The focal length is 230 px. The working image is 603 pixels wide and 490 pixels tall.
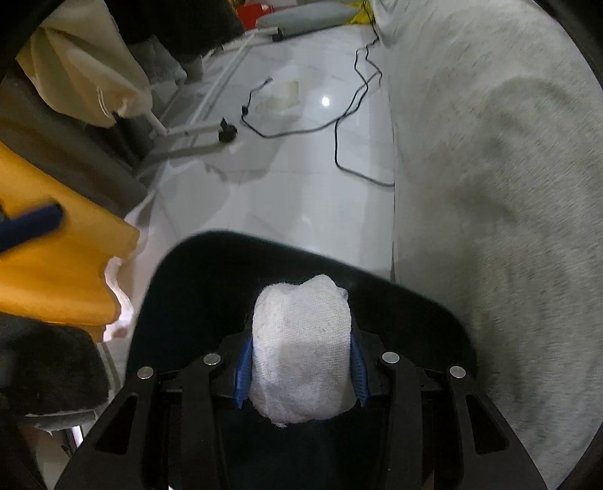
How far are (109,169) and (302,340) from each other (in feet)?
1.880

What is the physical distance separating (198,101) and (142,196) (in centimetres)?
37.0

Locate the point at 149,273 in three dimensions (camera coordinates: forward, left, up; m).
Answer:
(0.471, 0.362, -0.046)

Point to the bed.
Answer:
(490, 150)

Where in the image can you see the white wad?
[301,351]

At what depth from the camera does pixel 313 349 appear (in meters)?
0.091

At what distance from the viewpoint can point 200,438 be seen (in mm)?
41

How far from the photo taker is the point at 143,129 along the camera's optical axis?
0.477 m

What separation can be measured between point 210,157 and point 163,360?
1.674ft

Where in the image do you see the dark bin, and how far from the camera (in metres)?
[196,270], 0.154 metres

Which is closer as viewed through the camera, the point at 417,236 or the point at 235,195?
the point at 417,236

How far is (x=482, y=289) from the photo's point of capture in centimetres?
8.8

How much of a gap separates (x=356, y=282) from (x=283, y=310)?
4.3cm

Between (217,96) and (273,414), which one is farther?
(217,96)

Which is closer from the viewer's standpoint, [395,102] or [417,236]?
[417,236]

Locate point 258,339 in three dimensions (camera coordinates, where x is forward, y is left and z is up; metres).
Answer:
(0.094, 0.018, -0.037)

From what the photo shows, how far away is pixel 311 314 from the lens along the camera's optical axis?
0.101m

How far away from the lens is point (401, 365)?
6.9 cm

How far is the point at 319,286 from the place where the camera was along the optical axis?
0.370 feet

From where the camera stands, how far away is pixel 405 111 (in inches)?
10.09
